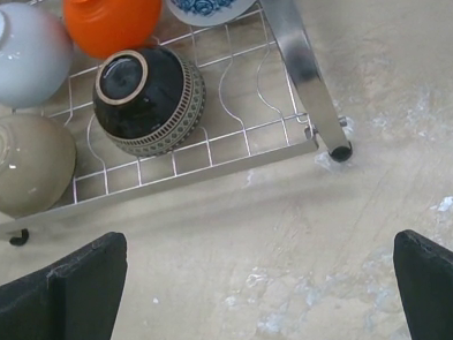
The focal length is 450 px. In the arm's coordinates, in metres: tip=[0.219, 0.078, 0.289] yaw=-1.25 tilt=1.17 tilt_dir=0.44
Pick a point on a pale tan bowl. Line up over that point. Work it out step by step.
Pale tan bowl: pixel (20, 158)
Where the gripper would land: (352, 286)
Error right in the image ≈ -0.293 m
Error up in the image ≈ 0.121 m
Image right, in the arm's axes = (cos(yaw), sin(yaw)) = (cos(-1.25), sin(-1.25)) = (0.315, -0.949)
Image up, in the arm's axes = (-sin(yaw), cos(yaw)) = (0.949, 0.315)
Move = error right × image right + error up × image up = -0.293 × (0.315, -0.949) + 0.121 × (0.949, 0.315) = (0.023, 0.316) m
Goal = tip + move = (0.219, 0.078) + (0.023, 0.316) = (0.242, 0.394) m
Distance to move = √(0.023² + 0.316²) = 0.317 m
Already lined up (within 0.02 m)? 0.317 ≥ 0.02, so no
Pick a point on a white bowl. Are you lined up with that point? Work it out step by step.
White bowl: pixel (17, 45)
Where the gripper would land: (352, 286)
Error right in the image ≈ -0.311 m
Error up in the image ≈ 0.243 m
Image right, in the arm's axes = (cos(yaw), sin(yaw)) = (cos(-1.25), sin(-1.25)) = (0.315, -0.949)
Image up, in the arm's axes = (-sin(yaw), cos(yaw)) = (0.949, 0.315)
Move = error right × image right + error up × image up = -0.311 × (0.315, -0.949) + 0.243 × (0.949, 0.315) = (0.133, 0.372) m
Goal = tip + move = (0.219, 0.078) + (0.133, 0.372) = (0.352, 0.450) m
Distance to move = √(0.133² + 0.372²) = 0.395 m
Lined up (within 0.02 m)? 0.395 ≥ 0.02, so no
